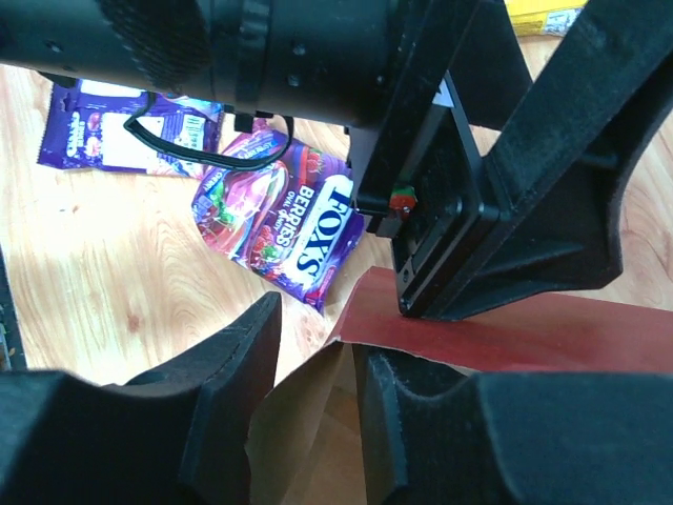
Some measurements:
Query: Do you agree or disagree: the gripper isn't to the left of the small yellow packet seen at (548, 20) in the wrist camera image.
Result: Disagree.
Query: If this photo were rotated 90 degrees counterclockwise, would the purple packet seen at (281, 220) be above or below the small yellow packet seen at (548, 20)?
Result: Below.
